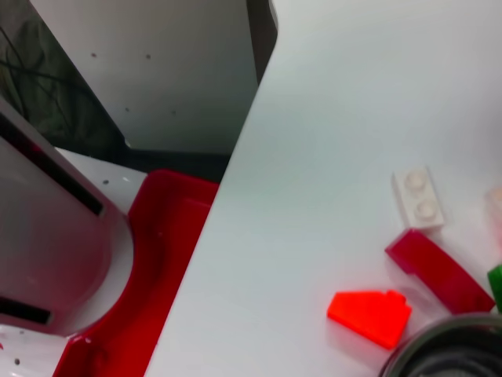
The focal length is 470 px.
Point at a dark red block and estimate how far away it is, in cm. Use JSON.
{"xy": [420, 258], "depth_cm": 21.1}
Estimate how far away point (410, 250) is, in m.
0.213
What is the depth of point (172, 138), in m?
1.031
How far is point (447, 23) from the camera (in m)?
0.277
